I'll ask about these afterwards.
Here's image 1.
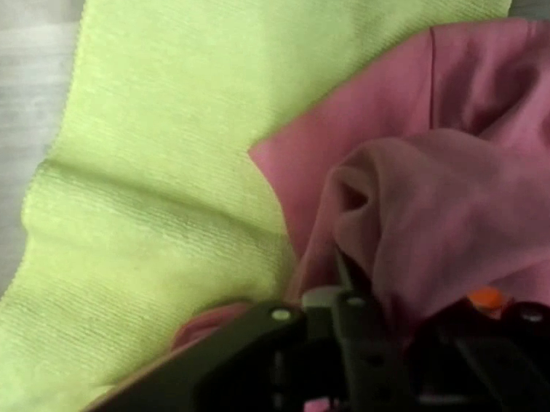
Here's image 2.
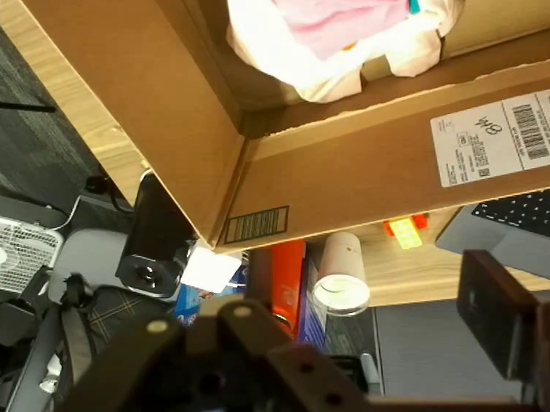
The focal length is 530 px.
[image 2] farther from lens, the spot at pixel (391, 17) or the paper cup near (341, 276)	the paper cup near (341, 276)
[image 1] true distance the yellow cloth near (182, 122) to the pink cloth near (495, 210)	131 millimeters
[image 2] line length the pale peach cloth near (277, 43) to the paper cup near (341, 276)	392 millimeters
